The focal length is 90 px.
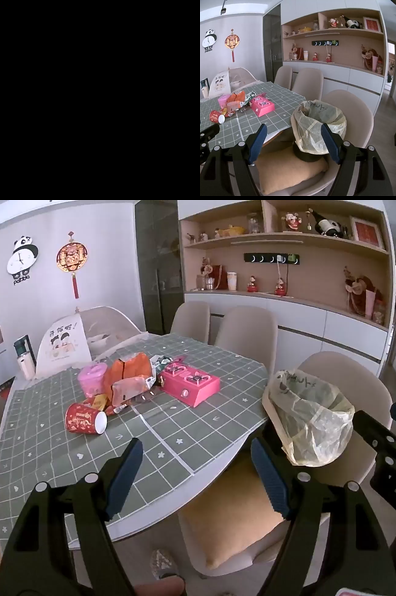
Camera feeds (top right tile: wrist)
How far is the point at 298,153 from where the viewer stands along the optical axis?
0.431m

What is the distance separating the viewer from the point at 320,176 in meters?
0.381

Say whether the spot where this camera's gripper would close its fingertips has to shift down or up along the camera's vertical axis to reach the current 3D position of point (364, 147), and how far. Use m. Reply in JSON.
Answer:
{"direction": "down", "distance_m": 0.133}

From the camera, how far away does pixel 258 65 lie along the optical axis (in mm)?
2191

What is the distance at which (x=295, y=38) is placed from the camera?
1544 millimetres

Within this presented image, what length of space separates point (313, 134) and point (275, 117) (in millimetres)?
211

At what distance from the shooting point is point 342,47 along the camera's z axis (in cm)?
108.2

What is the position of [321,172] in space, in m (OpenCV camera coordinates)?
(0.138, 0.418, 0.394)

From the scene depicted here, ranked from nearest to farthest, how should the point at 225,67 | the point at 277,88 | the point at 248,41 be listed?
the point at 277,88, the point at 225,67, the point at 248,41

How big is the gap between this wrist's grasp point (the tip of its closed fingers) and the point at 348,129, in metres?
0.318

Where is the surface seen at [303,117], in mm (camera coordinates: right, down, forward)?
(18, 71, 331)

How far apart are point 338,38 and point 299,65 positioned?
0.768 metres

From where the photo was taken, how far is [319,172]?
0.388 metres

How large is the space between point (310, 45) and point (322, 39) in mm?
277

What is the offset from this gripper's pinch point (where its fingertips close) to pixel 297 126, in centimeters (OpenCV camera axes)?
(0.3, 7.3, 24.2)

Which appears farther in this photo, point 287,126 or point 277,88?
point 277,88

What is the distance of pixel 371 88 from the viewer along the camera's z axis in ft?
2.513

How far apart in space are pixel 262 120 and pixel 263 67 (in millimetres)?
2237

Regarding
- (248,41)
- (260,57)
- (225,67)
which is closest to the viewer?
(225,67)

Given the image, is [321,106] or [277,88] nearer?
[321,106]

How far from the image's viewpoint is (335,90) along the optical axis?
19.51 inches

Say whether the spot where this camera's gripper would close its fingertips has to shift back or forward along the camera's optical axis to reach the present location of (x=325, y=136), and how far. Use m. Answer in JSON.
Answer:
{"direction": "back", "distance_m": 0.032}

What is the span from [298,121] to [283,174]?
0.290 meters

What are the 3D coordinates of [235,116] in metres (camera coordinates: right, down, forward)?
(-0.347, 0.101, 0.426)

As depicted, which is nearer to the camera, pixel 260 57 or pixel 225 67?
pixel 225 67

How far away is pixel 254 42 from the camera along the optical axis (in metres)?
1.846

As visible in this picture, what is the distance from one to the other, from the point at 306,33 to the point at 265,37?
4.237 ft
